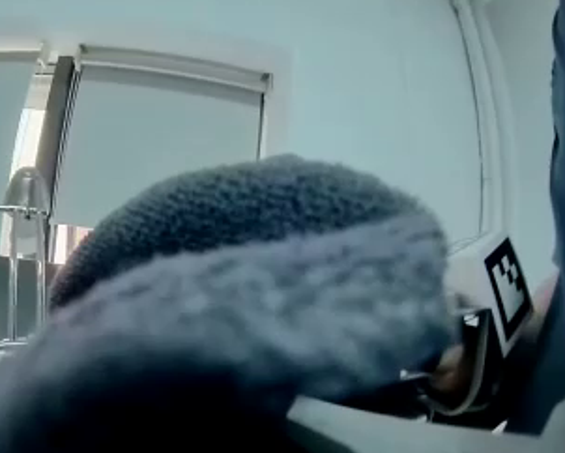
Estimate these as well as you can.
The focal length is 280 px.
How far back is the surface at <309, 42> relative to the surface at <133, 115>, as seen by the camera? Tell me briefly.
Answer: Roughly 15.5 cm farther from the camera.
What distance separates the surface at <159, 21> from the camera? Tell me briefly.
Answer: 77.2 cm or so.
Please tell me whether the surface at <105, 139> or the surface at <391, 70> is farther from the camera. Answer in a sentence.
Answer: That's the surface at <391, 70>.
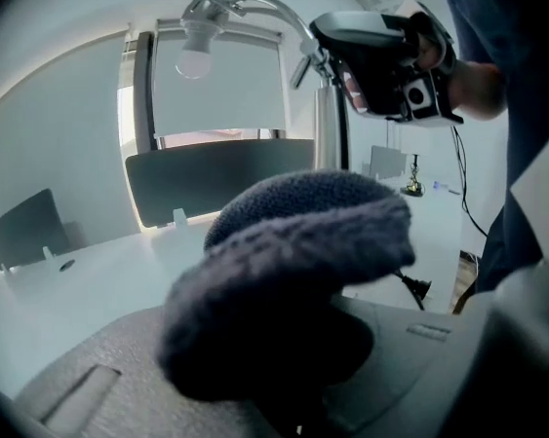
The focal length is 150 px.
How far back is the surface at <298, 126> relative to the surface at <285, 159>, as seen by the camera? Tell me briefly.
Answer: Roughly 25.3 cm farther from the camera.
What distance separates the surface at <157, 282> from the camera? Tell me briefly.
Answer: 22.9 cm or so.
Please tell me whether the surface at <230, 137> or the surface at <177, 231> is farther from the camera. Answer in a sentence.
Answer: That's the surface at <230, 137>.
